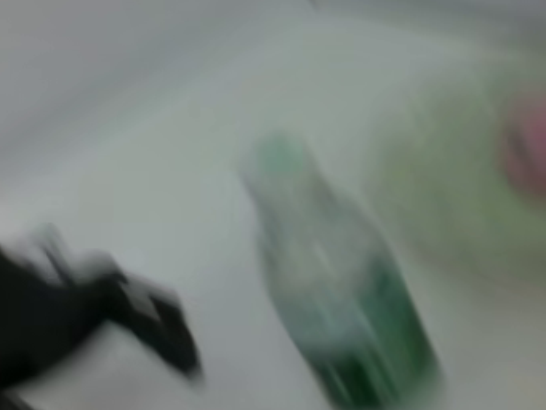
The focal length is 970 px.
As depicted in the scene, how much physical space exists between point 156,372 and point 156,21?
54.5cm

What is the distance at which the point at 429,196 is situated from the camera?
597 millimetres

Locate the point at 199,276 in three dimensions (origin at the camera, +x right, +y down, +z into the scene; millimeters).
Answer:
(-47, 46, 628)

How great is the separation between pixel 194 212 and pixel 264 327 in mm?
144

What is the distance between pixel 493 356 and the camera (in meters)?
0.482

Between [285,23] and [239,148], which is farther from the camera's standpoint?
[285,23]

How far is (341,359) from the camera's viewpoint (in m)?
0.456

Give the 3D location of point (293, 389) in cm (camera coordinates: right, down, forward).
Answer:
(1.1, 9.8, 52.2)

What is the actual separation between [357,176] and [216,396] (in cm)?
18.5

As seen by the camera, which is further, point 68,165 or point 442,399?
point 68,165

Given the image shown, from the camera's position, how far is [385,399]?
0.474 m

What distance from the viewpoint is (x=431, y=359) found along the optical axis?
1.612 feet

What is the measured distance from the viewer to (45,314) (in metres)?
0.472

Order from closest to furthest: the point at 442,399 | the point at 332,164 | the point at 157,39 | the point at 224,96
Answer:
the point at 442,399 < the point at 332,164 < the point at 224,96 < the point at 157,39

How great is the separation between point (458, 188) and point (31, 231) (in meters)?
0.336

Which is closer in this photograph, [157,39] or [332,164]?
[332,164]

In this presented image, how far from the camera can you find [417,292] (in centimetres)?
53.9

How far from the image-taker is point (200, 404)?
0.543 metres

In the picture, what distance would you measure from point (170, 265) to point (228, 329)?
8.9 centimetres

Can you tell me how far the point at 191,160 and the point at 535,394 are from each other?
0.359m

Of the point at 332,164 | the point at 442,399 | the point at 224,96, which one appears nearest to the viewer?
the point at 442,399

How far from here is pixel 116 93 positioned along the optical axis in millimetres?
872

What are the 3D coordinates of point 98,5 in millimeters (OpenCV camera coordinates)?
(-179, -205, 996)
